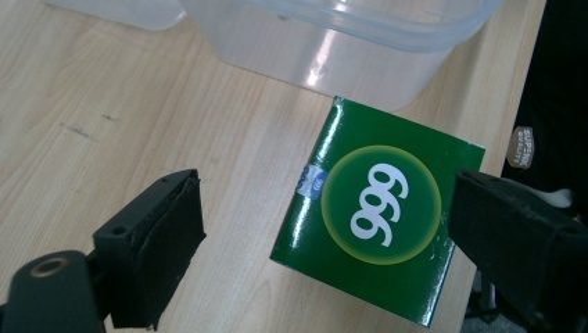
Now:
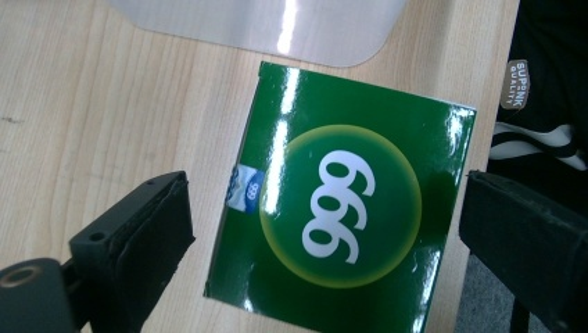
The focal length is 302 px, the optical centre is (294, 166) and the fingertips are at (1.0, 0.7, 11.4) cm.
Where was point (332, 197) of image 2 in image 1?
[376, 196]
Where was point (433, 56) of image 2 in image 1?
[454, 112]
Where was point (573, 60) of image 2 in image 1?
[572, 133]
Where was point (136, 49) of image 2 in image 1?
[218, 77]
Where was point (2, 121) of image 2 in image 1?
[102, 118]
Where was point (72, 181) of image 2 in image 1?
[148, 172]
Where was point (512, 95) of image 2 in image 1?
[519, 155]
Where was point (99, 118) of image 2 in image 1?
[179, 125]
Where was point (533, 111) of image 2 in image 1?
[536, 171]
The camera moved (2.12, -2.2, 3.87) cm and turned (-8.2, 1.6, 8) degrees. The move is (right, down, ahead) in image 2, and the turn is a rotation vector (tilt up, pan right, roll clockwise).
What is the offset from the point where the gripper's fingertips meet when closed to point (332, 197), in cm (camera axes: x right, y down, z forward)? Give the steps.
Match in image 1: (376, 196)
Lens distortion: small
Corrected for the turn = (376, 196) rotated by (8.2, -1.6, -8) degrees = (367, 142)
Parallax in y = 142 − 197 = -55 px
Pixels from centre = 142 − 166 = -24 px
Depth = (focal length × move down − pixels from centre × move ahead) ÷ parallax = (302 × (-2.2) − (-24) × 3.87) ÷ (-55) = (-664.4 − (-92.88)) ÷ (-55) = -571.52 ÷ (-55) = 10.4 cm
Right of the camera = (x − centre x) × depth ÷ focal length = (332 − 294) × 10.4 ÷ 302 = 1.3 cm
Down from the camera = (y − centre y) × depth ÷ focal length = (197 − 166) × 10.4 ÷ 302 = 1.1 cm
Offset = (right, down, depth) − fingertips = (1.3, 1.1, 10.4) − (1.0, 0.7, 11.4) = (0.3, 0.4, -1.0) cm
Is that point where the fingertips would close? yes
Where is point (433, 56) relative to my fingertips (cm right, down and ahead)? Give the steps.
Match in image 1: (454, 112)
Lens distortion: small
Corrected for the turn = (454, 112) rotated by (8.2, -1.6, -8) degrees = (437, 45)
Parallax in y = 45 − 56 = -11 px
Pixels from centre = 45 − 166 = -121 px
Depth = (focal length × move down − pixels from centre × move ahead) ÷ parallax = (302 × (-2.2) − (-121) × 3.87) ÷ (-11) = (-664.4 − (-468.27)) ÷ (-11) = -196.13 ÷ (-11) = 17.8 cm
Right of the camera ≈ 8.3 cm
Down from the camera ≈ -6.6 cm
Offset = (right, down, depth) − fingertips = (8.3, -6.6, 17.8) − (1.0, 0.7, 11.4) = (7.3, -7.3, 6.4) cm
Is that point where the fingertips would close? no
